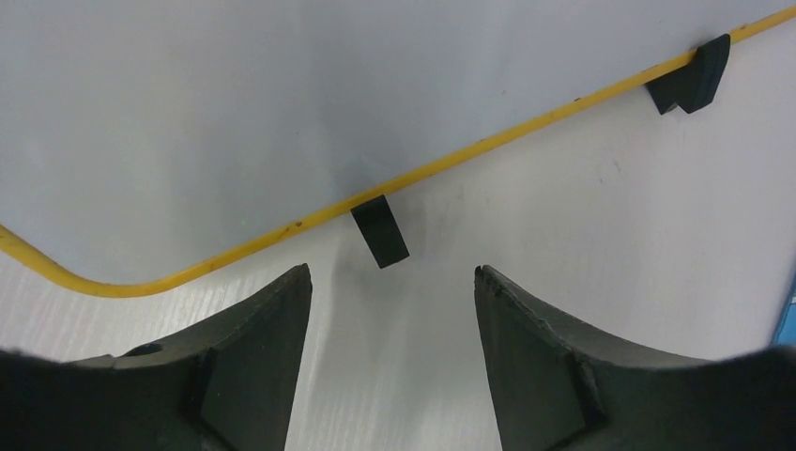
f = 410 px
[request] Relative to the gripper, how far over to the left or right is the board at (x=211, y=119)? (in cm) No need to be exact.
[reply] left: 5 cm
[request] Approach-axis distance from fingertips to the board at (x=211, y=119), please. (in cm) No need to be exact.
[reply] about 1 cm
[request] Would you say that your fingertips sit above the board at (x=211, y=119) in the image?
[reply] no
